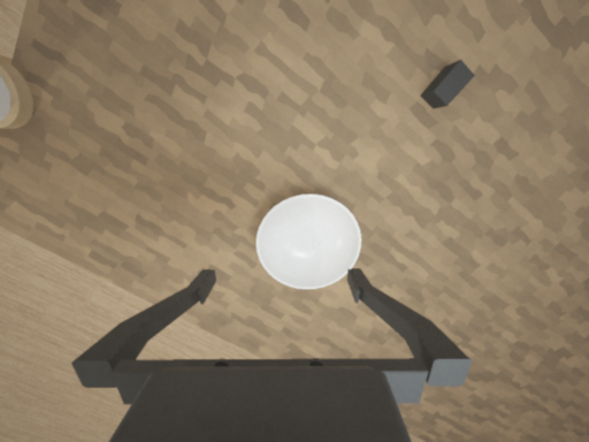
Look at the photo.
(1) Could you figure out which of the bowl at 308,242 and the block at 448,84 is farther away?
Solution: the bowl
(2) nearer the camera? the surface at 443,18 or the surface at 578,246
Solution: the surface at 443,18
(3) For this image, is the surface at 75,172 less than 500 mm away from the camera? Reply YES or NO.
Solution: YES
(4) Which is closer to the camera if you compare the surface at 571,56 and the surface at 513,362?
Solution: the surface at 571,56
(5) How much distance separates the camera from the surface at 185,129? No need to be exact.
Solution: roughly 313 mm
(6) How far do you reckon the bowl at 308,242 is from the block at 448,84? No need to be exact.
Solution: roughly 275 mm
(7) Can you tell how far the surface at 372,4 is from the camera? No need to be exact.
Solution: roughly 266 mm
